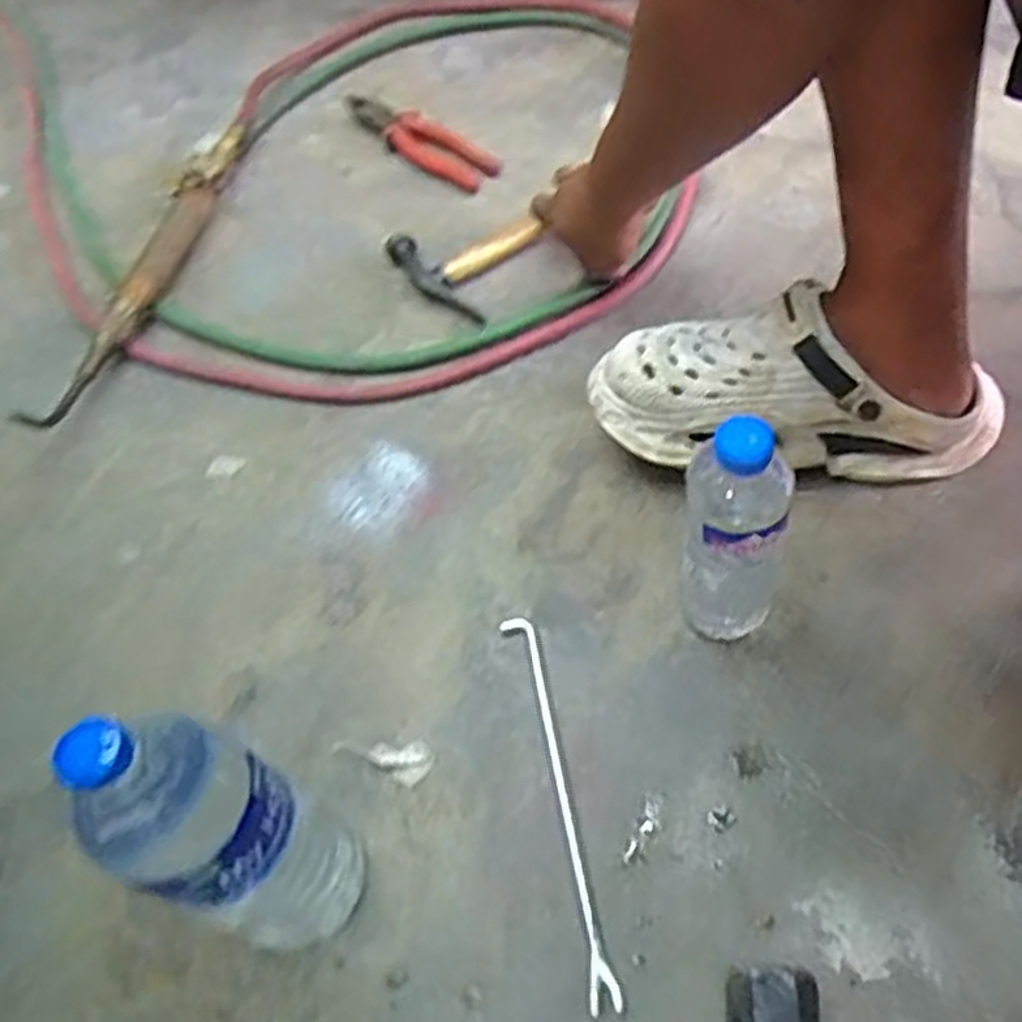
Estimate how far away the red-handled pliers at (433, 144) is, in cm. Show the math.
Edges: (347, 96), (494, 177)
Actual size across the line of sight ≈ 16.9 cm
Size in pixels = √((494 - 347)² + (177 - 96)²) = 168 px
Focal length ≈ 950 px
Distance from the camera = focal length · actual size / size in pixels = 950 · 16.9 / 168 = 95.6 cm
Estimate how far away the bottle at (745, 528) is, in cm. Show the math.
Edges: (741, 415), (732, 642)
Actual size across the line of sight ≈ 14.0 cm
Size in pixels = √((741 - 732)² + (642 - 415)²) = 227 px
Distance from the camera = focal length · actual size / size in pixels = 950 · 14.0 / 227 = 58.6 cm
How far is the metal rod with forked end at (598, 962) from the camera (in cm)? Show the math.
Edges: (516, 616), (606, 1003)
Actual size across the line of sight ≈ 25.3 cm
Size in pixels = √((606 - 516)² + (1003 - 616)²) = 397 px
Distance from the camera = focal length · actual size / size in pixels = 950 · 25.3 / 397 = 60.5 cm
